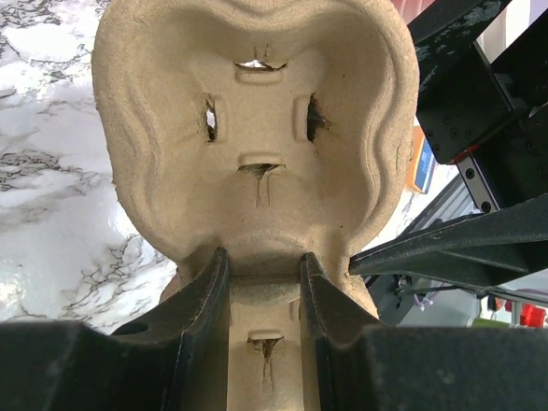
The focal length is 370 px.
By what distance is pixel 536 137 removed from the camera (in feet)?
0.523

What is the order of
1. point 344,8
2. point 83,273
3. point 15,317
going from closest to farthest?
point 344,8
point 15,317
point 83,273

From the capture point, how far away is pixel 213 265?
12.8 cm

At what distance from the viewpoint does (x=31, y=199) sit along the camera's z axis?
24.2 centimetres

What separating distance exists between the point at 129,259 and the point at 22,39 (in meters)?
0.163

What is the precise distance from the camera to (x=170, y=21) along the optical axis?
11.8cm

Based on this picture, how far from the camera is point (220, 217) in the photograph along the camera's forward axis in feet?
0.493

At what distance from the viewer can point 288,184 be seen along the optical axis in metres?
0.157

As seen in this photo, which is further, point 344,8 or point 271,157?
point 271,157

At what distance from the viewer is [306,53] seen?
0.461ft

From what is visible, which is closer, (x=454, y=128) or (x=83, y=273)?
(x=454, y=128)

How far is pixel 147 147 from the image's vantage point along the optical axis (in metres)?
0.126

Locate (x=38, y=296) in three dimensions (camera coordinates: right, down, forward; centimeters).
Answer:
(-16.0, 6.2, 25.0)

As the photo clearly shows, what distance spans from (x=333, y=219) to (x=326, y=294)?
57mm

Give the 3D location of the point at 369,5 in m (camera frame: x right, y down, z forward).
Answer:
(0.029, -0.061, 0.112)

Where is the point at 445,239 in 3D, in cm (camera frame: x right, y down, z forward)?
(6.6, 1.3, 13.9)

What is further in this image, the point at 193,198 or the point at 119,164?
the point at 193,198

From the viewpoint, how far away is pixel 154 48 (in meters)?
0.122

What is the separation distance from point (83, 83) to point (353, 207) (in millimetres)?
215

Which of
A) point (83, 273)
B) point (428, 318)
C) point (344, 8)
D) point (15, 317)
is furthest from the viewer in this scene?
point (428, 318)

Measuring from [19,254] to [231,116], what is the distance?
18.6 cm

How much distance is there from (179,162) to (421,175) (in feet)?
1.712

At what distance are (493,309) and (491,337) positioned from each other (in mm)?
1240
